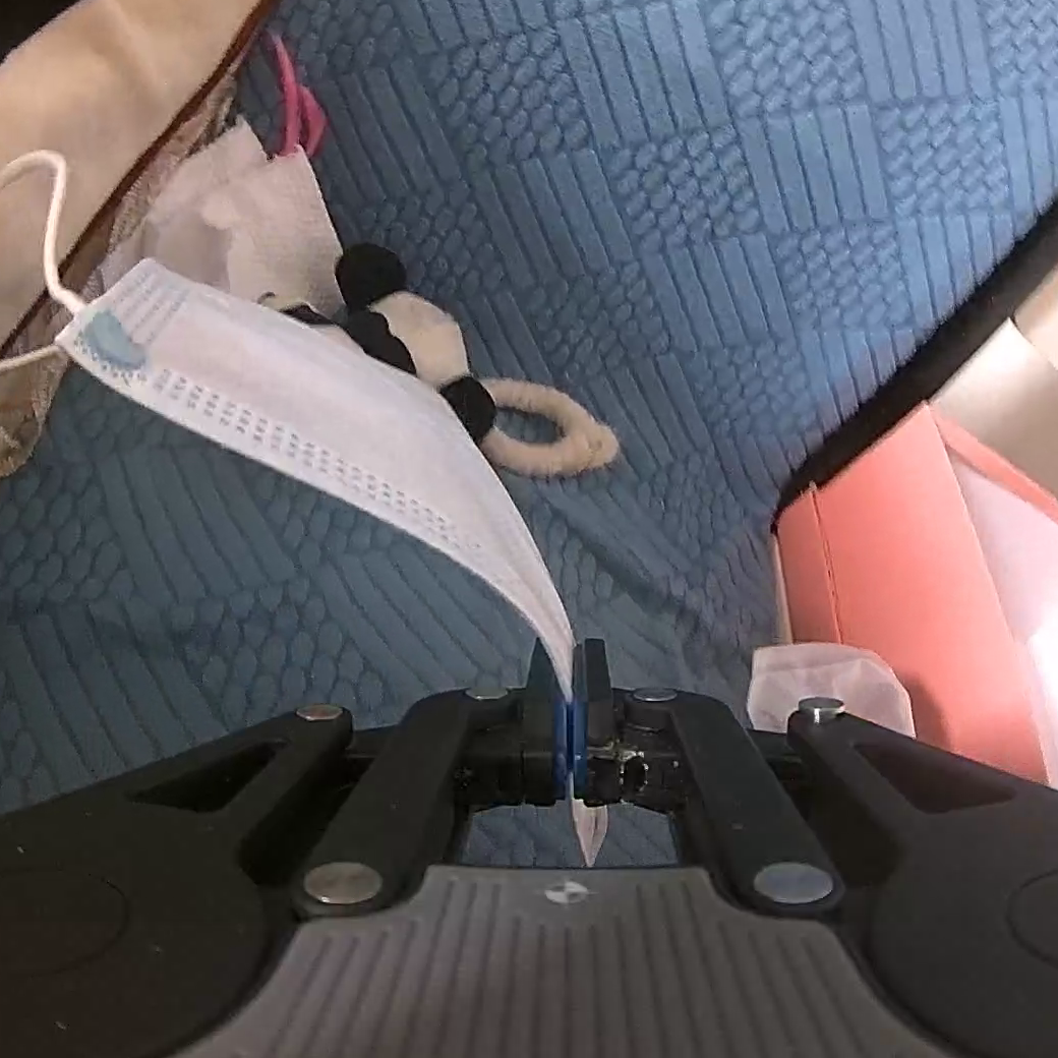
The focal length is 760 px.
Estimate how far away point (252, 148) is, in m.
0.284
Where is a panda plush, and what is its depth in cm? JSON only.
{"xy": [409, 334], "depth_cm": 30.0}
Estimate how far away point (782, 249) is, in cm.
34.6
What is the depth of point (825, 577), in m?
0.400
